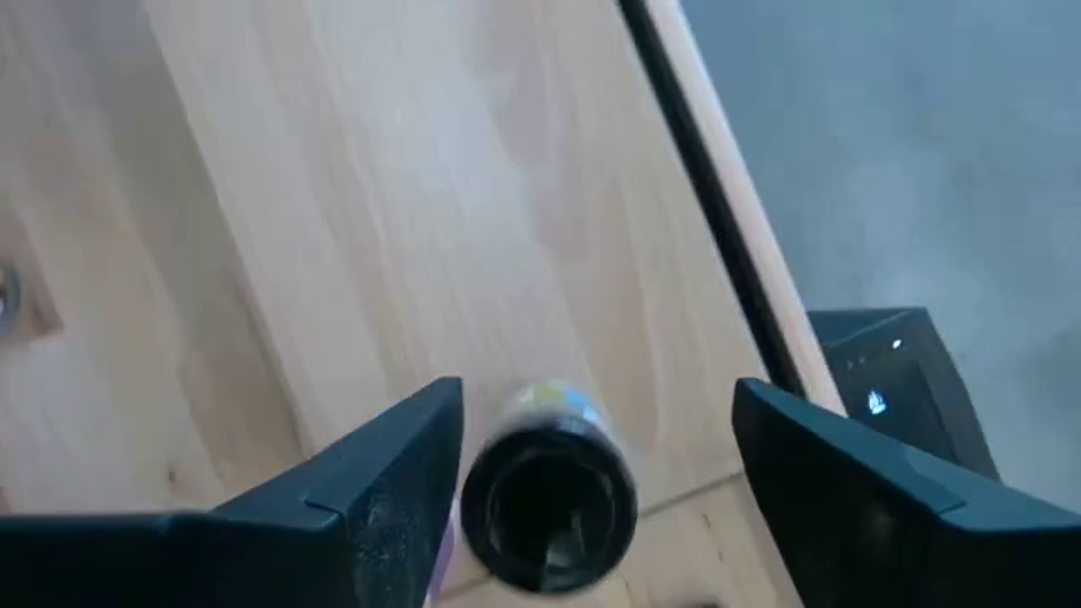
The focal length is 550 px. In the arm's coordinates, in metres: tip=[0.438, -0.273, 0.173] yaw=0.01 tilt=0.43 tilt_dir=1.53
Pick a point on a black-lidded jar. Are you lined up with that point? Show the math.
Black-lidded jar: pixel (549, 497)
Where the gripper would land: (567, 369)
Offset right in the image ≈ -0.010 m
Offset up in the image ≈ -0.027 m
Image right, in the arm's axes = (cos(yaw), sin(yaw)) = (cos(0.01), sin(0.01)) = (1.000, 0.010)
Image up, in the arm's axes = (-sin(yaw), cos(yaw)) = (-0.010, 1.000)
Move = offset right × image right + offset up × image up = -0.010 × (1.000, 0.010) + (-0.027) × (-0.010, 1.000) = (-0.010, -0.027) m
Goal = tip + move = (0.438, -0.273) + (-0.010, -0.027) = (0.428, -0.300) m
Length of the move = √((-0.010)² + (-0.027)²) = 0.029 m
Lined up (within 0.02 m)? 0.029 ≥ 0.02, so no
